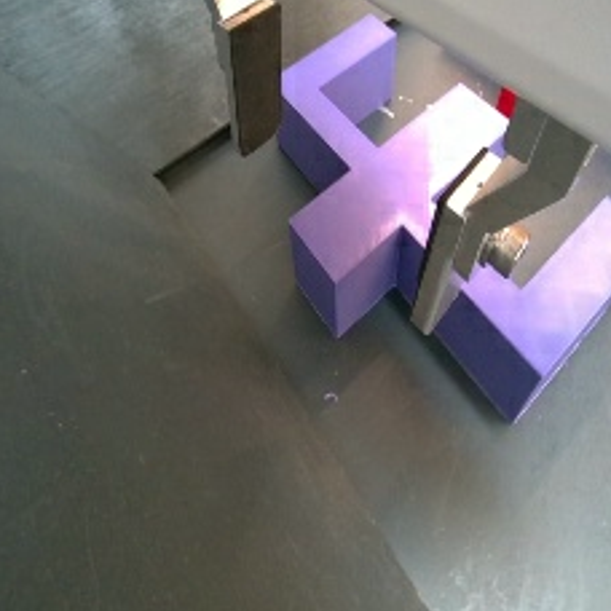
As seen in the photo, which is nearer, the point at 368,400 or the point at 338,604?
the point at 338,604

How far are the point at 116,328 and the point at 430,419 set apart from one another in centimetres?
11.2

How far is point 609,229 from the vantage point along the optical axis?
0.504 feet

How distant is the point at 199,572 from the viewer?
8.9cm

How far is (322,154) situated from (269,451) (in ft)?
0.353

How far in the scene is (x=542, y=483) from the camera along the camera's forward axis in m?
0.147

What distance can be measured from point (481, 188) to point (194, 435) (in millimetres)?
90

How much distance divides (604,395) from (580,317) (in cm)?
3.7

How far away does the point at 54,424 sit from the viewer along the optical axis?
91 mm

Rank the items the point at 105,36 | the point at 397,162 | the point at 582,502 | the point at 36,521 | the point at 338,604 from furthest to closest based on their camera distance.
the point at 105,36, the point at 397,162, the point at 582,502, the point at 338,604, the point at 36,521

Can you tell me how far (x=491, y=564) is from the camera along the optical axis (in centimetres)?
13.7

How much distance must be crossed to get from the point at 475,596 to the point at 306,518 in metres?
0.061

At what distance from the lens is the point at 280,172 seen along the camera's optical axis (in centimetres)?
22.1

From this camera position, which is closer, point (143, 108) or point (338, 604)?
point (338, 604)

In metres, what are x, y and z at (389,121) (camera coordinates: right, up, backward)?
(0.047, 0.077, -0.232)

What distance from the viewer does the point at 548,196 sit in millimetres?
92

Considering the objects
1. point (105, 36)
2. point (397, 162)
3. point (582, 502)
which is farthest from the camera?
point (105, 36)

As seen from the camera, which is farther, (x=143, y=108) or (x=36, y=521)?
(x=143, y=108)

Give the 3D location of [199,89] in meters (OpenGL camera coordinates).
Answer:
(-0.056, 0.086, -0.221)

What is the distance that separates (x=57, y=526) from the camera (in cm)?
7.8

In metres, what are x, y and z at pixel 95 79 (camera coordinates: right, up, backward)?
(-0.104, 0.084, -0.204)

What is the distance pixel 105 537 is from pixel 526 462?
0.137 m

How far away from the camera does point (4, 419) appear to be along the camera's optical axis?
0.085 m
